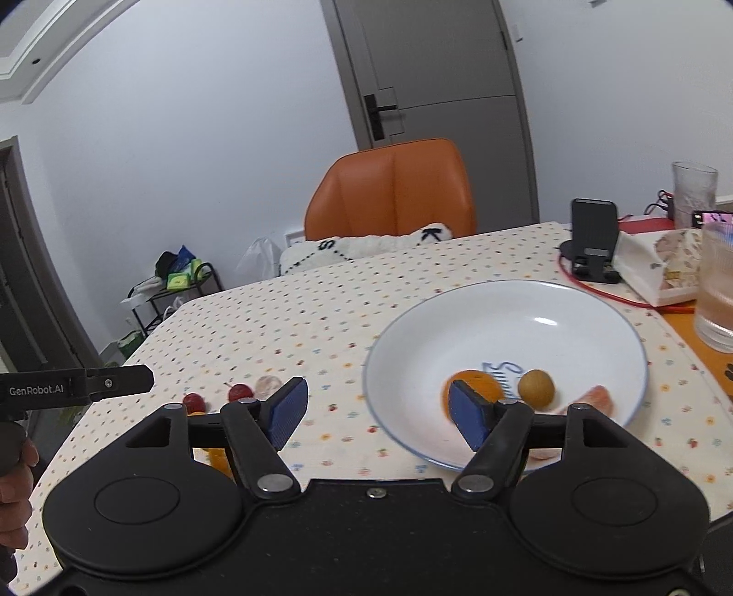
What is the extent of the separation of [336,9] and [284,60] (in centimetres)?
37.4

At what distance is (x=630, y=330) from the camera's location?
0.654 ft

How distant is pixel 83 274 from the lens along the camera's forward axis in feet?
6.182

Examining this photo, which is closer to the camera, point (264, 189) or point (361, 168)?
point (361, 168)

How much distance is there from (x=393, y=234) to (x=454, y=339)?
2.021ft

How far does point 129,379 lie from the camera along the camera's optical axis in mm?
179

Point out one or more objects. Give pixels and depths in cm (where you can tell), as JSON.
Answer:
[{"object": "orange", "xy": [477, 388]}, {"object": "white plate", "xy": [481, 312], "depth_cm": 30.1}]

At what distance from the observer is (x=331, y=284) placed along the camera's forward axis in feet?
1.627

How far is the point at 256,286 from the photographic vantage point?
0.569 meters

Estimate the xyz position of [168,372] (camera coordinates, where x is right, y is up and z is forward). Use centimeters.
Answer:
(-27.2, -9.0, 38.0)

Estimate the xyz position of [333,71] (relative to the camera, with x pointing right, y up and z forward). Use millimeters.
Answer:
(-214, 1123, 1382)

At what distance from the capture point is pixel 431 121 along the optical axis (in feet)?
4.874

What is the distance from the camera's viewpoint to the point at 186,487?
49 millimetres

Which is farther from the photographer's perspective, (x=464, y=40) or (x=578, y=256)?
(x=464, y=40)

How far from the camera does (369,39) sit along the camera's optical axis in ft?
4.233

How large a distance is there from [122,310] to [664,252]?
2.778 m

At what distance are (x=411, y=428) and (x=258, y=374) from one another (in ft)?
0.630

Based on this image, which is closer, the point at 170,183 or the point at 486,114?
the point at 486,114
